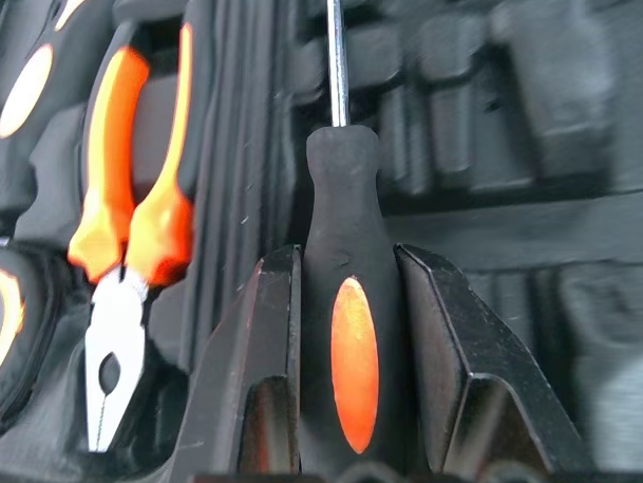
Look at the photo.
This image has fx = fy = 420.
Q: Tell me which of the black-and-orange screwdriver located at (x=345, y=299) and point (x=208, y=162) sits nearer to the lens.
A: the black-and-orange screwdriver located at (x=345, y=299)
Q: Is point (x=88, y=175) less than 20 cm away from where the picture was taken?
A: yes
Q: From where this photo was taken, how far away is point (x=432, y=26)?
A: ~11.5 cm
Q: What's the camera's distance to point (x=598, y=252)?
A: ~9.4 cm
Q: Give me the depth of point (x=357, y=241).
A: ~8.5 cm
